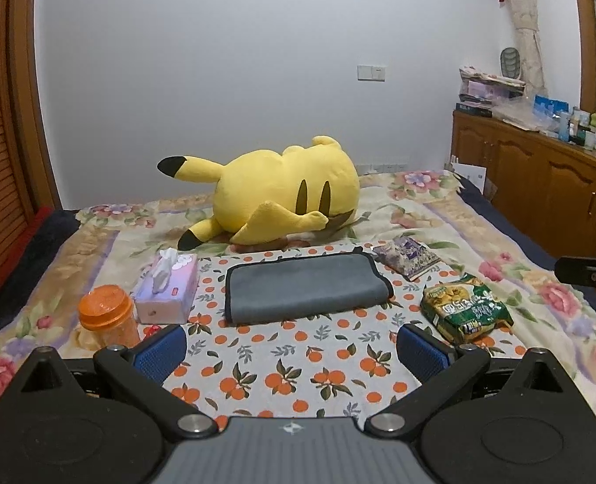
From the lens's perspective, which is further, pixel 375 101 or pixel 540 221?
pixel 375 101

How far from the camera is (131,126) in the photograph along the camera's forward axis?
5.311 ft

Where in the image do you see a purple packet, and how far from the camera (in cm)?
[409,255], 68.2 cm

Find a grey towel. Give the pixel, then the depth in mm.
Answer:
(306, 288), 607 mm

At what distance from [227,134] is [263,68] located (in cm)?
43.2

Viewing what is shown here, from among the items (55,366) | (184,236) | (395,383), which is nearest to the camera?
(55,366)

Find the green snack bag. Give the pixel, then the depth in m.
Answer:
(464, 307), 0.498 m

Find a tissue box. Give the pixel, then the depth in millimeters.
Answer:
[168, 288], 540 millimeters

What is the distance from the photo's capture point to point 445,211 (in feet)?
3.266

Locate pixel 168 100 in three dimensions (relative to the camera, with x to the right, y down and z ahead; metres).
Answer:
(-0.716, -0.794, 1.599)

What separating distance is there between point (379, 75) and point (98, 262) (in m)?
1.755

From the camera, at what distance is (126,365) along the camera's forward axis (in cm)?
8.0

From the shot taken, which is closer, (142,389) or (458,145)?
(142,389)

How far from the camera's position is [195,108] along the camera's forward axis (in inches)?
65.03

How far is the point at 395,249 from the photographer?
0.696 metres

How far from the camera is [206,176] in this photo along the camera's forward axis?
0.790 meters

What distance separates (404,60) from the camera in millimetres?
1693

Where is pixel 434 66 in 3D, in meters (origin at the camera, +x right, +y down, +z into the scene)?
(0.862, -1.114, 1.723)

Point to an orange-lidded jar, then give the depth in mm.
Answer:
[109,314], 361 mm

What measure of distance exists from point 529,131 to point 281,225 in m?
1.408

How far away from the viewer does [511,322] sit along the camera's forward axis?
490 mm

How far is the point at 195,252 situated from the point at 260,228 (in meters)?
0.195

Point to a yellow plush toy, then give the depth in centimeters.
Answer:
(286, 193), 81.0 centimeters
